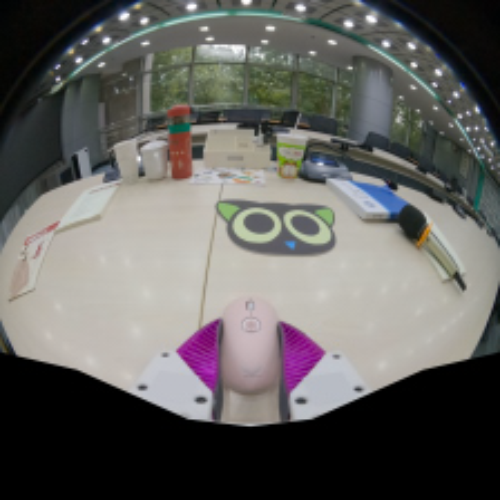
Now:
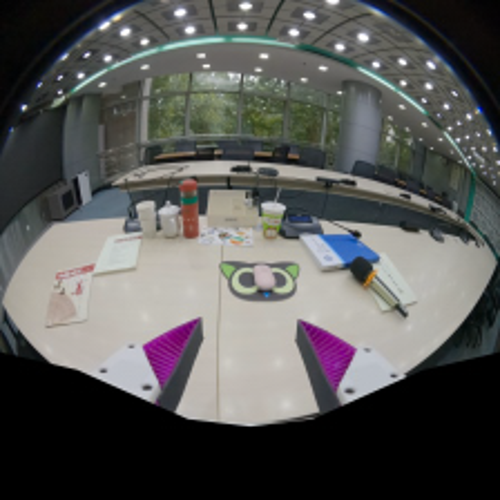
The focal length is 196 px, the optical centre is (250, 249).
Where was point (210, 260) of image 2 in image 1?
[204, 199]
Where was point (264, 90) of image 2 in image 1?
[271, 65]
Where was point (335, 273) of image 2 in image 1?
[380, 225]
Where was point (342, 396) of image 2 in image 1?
on the gripper
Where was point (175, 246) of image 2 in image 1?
[158, 188]
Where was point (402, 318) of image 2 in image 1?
[461, 291]
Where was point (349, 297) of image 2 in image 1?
[404, 257]
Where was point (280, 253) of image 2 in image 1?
[303, 195]
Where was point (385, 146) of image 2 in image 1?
[394, 127]
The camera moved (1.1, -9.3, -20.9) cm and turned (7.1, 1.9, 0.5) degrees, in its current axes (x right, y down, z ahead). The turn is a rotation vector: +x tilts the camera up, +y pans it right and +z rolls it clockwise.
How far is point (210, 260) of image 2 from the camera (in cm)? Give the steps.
Same point in image 1: (204, 199)
Lens distortion: small
Corrected for the turn = (204, 199) rotated by (-7.1, -1.9, -0.5) degrees = (198, 224)
Disparity in y = 224 - 260 = -36 px
Pixels from centre = 224 - 249 = -25 px
Depth = (focal length * move down - pixels from centre * move ahead) / disparity = (196 * (-9.3) - (-25) * (-20.9)) / (-36) = (-1822.8 - 522.5) / (-36) = -2345.3 / (-36) = 65.1 cm
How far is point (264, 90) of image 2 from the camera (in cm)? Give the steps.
Same point in image 1: (271, 65)
Lens distortion: too large to triangulate
Depth by eye ≈ 396.9 cm
